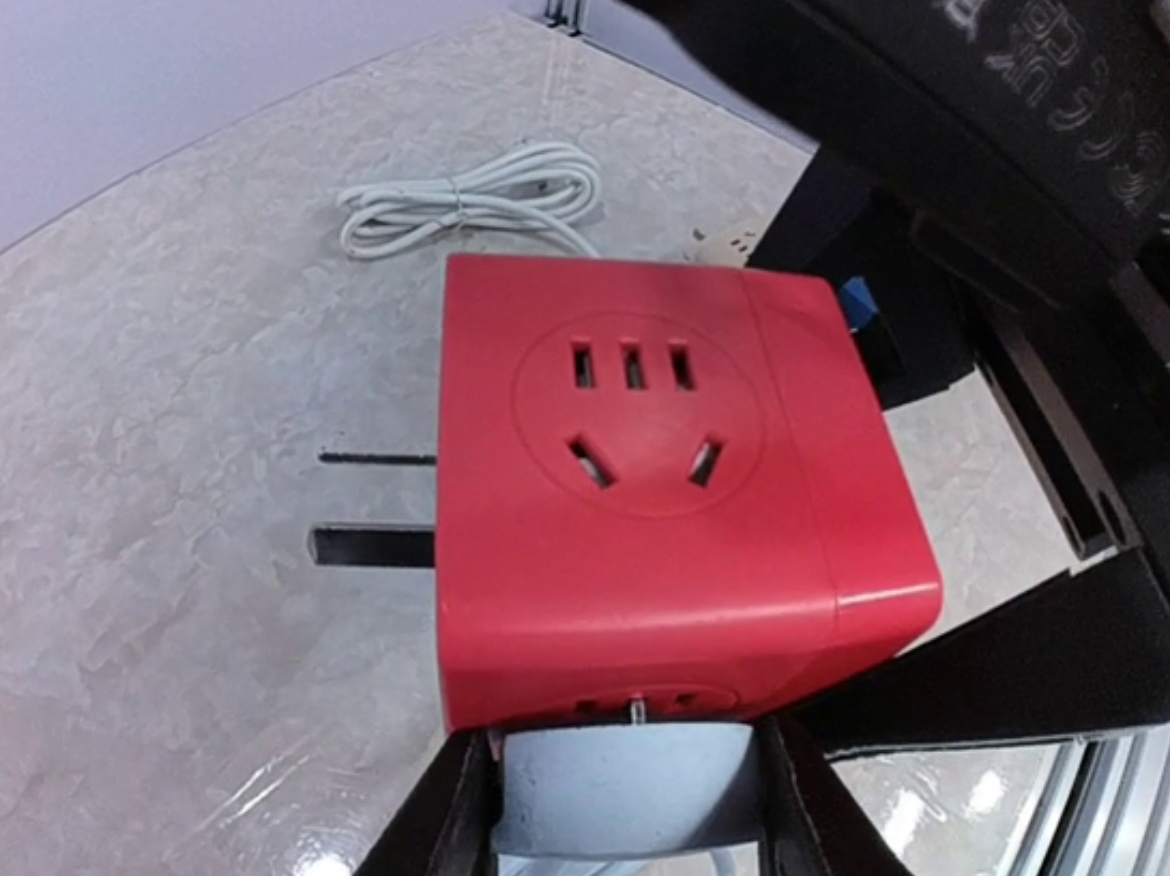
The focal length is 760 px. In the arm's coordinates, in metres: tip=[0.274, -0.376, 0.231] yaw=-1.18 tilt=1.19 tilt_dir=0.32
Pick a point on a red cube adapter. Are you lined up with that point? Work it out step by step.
Red cube adapter: pixel (679, 520)
Going straight down, the gripper lands at: (621, 757)
Error right in the image ≈ 0.001 m
Error up in the image ≈ 0.018 m
Image right, in the arm's axes = (cos(yaw), sin(yaw)) = (cos(-1.18), sin(-1.18)) = (0.381, -0.925)
Image up, in the arm's axes = (-sin(yaw), cos(yaw)) = (0.925, 0.381)
Move = error right × image right + error up × image up = 0.001 × (0.381, -0.925) + 0.018 × (0.925, 0.381) = (0.017, 0.006) m
New position = tip + move = (0.274, -0.376) + (0.017, 0.006) = (0.291, -0.370) m
Distance to move = √(0.017² + 0.006²) = 0.018 m
Lined up (within 0.02 m)? 0.018 < 0.02, so yes
